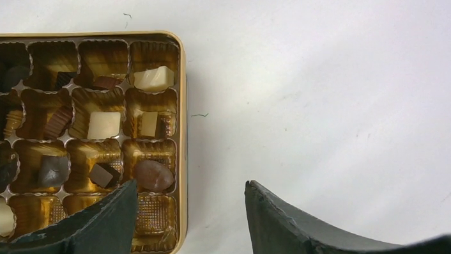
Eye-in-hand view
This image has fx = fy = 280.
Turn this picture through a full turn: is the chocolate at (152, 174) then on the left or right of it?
Left.
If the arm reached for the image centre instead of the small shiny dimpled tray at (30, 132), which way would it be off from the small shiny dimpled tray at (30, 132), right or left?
Right.
